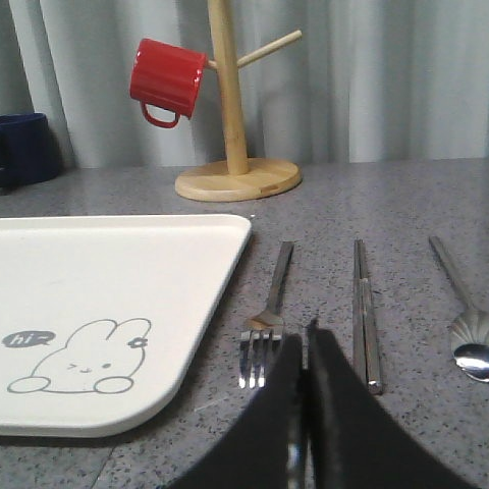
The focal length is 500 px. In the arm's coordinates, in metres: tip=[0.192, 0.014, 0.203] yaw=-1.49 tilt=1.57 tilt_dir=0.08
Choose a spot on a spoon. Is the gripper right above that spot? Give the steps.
Spoon: at (475, 324)
Where the gripper would land: below the picture
Error right in the picture ≈ 0.091 m
Error up in the picture ≈ 0.161 m
Picture right, in the arm's axes = (cos(yaw), sin(yaw)) = (cos(-1.49), sin(-1.49)) = (0.081, -0.997)
Picture up, in the arm's axes = (-sin(yaw), cos(yaw)) = (0.997, 0.081)
Move = error right × picture right + error up × picture up = 0.091 × (0.081, -0.997) + 0.161 × (0.997, 0.081) = (0.168, -0.078) m
Target = tip + move = (0.192, 0.014) + (0.168, -0.078) = (0.360, -0.064) m
Distance to move = √(0.168² + (-0.078)²) = 0.185 m
Lined up (within 0.02 m)? 0.185 ≥ 0.02, so no
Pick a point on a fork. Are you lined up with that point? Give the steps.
Fork: at (266, 316)
Where the gripper would land: below the picture
Error right in the picture ≈ -0.030 m
Error up in the picture ≈ 0.159 m
Picture right, in the arm's axes = (cos(yaw), sin(yaw)) = (cos(-1.49), sin(-1.49)) = (0.081, -0.997)
Picture up, in the arm's axes = (-sin(yaw), cos(yaw)) = (0.997, 0.081)
Move = error right × picture right + error up × picture up = -0.030 × (0.081, -0.997) + 0.159 × (0.997, 0.081) = (0.156, 0.043) m
Target = tip + move = (0.192, 0.014) + (0.156, 0.043) = (0.348, 0.057) m
Distance to move = √(0.156² + 0.043²) = 0.162 m
Lined up (within 0.02 m)? 0.162 ≥ 0.02, so no
